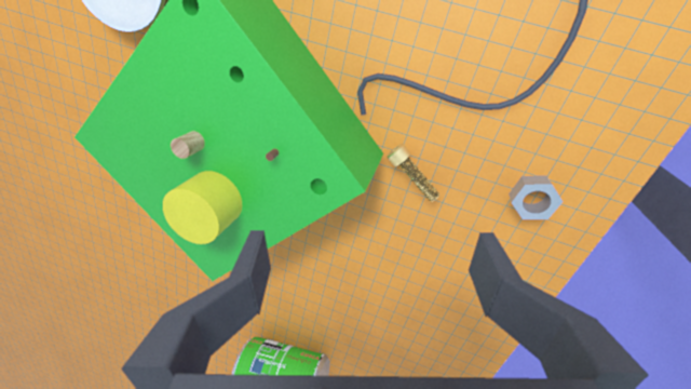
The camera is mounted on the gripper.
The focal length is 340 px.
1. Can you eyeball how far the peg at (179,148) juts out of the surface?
Approximately 18 mm
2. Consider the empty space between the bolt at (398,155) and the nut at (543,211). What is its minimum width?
Approximately 57 mm
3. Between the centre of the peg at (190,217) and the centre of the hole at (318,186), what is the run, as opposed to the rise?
Approximately 94 mm
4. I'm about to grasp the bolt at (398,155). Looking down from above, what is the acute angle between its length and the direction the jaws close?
Approximately 46 deg
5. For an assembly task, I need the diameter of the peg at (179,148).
Approximately 15 mm
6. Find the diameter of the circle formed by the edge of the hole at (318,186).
Approximately 13 mm
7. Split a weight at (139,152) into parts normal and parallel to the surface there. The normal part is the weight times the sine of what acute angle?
Approximately 90 deg
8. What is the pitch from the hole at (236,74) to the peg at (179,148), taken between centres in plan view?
Approximately 67 mm
